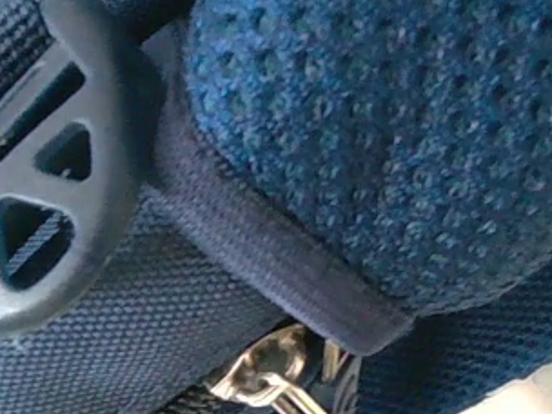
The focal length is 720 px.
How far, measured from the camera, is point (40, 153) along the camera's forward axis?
7.8cm

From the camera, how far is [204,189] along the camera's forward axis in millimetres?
76

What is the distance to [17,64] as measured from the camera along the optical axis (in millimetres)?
82

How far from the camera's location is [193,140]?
76 mm

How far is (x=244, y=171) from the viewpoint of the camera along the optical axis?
0.07 metres

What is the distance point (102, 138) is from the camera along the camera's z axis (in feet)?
0.25

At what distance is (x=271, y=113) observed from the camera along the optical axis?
0.07 meters
